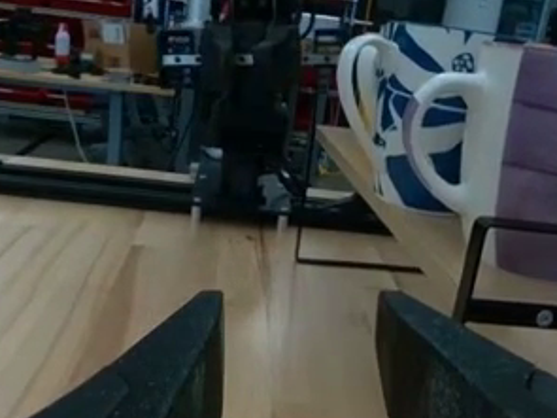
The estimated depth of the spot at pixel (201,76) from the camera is 580mm.
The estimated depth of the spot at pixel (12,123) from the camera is 4592mm.
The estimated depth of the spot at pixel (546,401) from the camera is 67mm.
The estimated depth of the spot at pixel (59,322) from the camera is 479mm.
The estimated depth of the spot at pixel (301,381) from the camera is 449mm.
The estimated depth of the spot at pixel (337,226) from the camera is 799mm.
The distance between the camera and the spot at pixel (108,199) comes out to 767mm.
